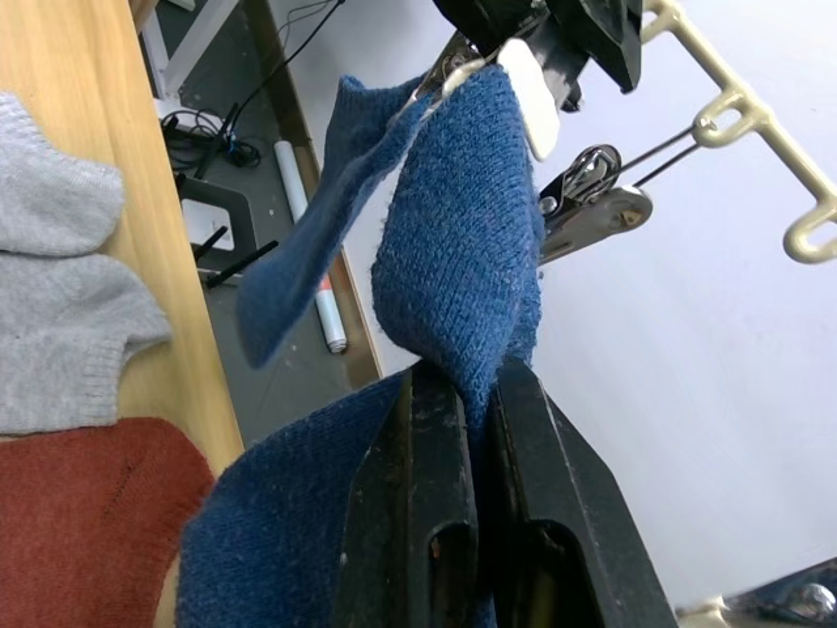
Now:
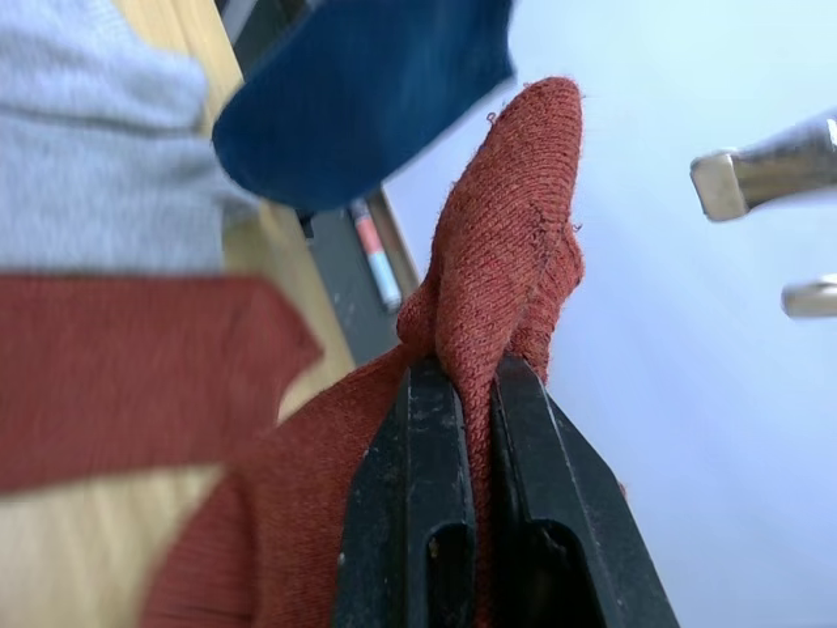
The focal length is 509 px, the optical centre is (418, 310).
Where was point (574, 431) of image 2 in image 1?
on the gripper
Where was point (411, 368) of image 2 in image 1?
on the gripper
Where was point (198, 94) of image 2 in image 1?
[112, 208]
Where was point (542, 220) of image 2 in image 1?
moved
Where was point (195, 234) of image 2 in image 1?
[90, 375]
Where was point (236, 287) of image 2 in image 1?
[131, 434]
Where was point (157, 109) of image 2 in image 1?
[62, 223]
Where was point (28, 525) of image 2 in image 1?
out of view
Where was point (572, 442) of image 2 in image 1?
on the gripper
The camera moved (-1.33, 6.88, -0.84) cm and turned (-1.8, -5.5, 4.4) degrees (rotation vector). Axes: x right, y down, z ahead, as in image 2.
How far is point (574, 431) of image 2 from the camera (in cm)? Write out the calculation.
Same point in image 1: it moves with the camera, so can't triangulate
Depth by eye ≈ 6.9 cm
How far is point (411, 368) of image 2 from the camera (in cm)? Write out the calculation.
Same point in image 1: it moves with the camera, so can't triangulate
Depth by eye ≈ 8.0 cm
